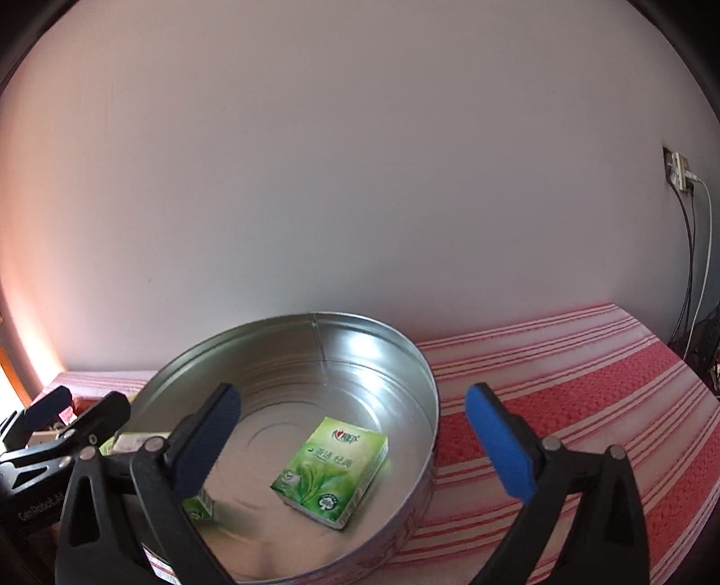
So how far is pixel [157, 323] from pixel [393, 391]?
(A) 19.9 cm
(B) 34.6 cm
(C) 105.1 cm
(D) 60.3 cm
(B)
Depth estimate for pixel [290, 182], please.
(A) 24.1 cm
(B) 50.6 cm
(A)
How far does pixel [393, 391] lie from the point of view of this shot?
(A) 63.7 cm
(B) 21.7 cm
(C) 37.1 cm
(D) 12.6 cm
(B)
Need depth of pixel [455, 200] from the camera.
(A) 46.0 cm
(B) 87.1 cm
(C) 165.2 cm
(D) 24.2 cm
(D)
